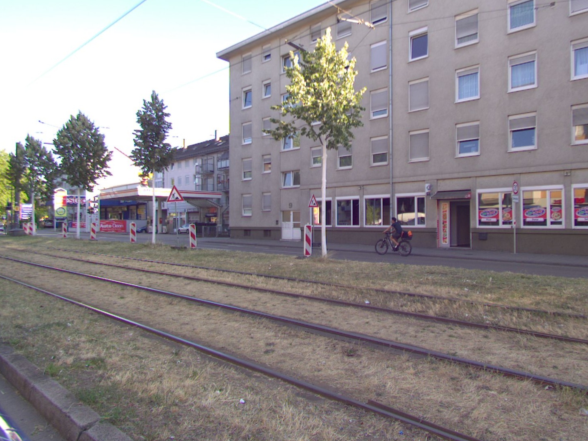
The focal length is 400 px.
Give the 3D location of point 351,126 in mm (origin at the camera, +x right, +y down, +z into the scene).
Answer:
(1743, -2790, 12157)

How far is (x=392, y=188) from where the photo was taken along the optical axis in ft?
73.6

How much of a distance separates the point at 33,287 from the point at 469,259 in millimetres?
14903

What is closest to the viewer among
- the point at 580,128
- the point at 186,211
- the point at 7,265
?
the point at 7,265

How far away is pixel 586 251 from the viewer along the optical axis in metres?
16.2

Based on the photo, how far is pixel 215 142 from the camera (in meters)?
65.3

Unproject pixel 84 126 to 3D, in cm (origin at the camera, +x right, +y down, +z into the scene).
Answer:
(-1367, -603, 2718)

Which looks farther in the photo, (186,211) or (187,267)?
(186,211)

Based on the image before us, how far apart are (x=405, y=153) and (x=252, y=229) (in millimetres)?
13370

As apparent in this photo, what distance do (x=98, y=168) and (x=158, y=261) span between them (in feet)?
56.4

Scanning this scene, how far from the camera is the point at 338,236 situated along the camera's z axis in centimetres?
2508

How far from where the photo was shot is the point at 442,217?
20654mm

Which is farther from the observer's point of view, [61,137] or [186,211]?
[186,211]

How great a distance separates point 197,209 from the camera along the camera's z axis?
62334 mm

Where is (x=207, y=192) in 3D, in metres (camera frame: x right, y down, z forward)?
(-13.06, -4.10, 62.16)

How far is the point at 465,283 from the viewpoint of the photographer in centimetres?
839

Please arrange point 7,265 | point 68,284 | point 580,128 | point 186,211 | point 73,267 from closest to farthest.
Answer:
point 68,284 < point 73,267 < point 7,265 < point 580,128 < point 186,211

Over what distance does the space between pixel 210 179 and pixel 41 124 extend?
43202 millimetres

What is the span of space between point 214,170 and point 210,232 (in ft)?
78.3

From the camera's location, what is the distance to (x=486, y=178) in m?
19.0

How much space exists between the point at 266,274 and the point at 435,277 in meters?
4.32

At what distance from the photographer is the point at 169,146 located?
1984 centimetres

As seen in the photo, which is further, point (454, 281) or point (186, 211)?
point (186, 211)
